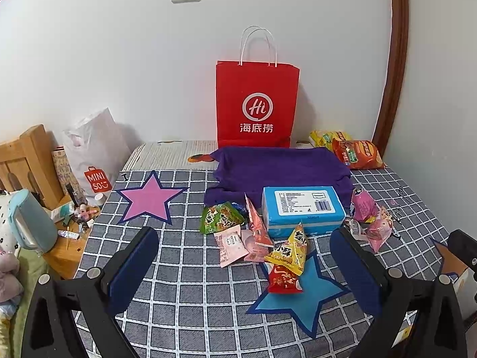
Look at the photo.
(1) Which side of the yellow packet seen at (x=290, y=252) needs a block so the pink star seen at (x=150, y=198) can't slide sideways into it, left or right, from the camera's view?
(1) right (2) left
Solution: 2
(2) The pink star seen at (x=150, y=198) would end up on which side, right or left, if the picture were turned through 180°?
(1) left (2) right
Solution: 2
